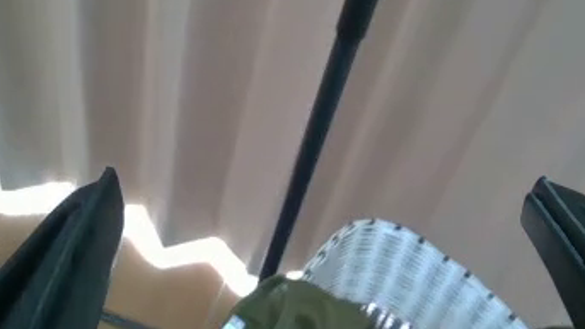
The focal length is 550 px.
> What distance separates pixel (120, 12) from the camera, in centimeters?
around 86.4 cm
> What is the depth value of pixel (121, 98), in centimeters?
around 95.6 cm
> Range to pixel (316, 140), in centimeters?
around 53.3 cm
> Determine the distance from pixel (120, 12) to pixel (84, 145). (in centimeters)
around 28.1 cm
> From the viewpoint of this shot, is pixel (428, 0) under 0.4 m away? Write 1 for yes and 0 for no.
0
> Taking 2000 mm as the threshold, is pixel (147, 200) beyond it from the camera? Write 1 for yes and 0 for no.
0
